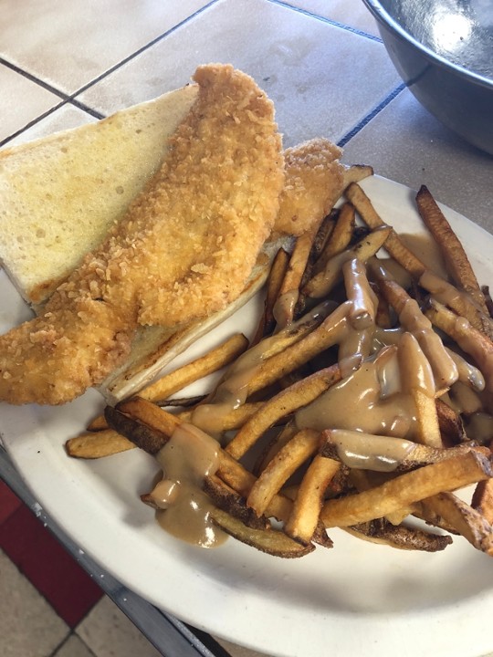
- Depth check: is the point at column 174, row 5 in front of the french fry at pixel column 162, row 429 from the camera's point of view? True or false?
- False
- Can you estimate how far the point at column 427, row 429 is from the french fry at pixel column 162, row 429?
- Best guess: 10.9 cm.
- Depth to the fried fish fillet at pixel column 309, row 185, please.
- Looks like 40.3 cm.
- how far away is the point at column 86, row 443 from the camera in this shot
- 35.9 cm from the camera.
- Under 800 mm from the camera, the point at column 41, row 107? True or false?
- True
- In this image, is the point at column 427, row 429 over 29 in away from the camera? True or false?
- False
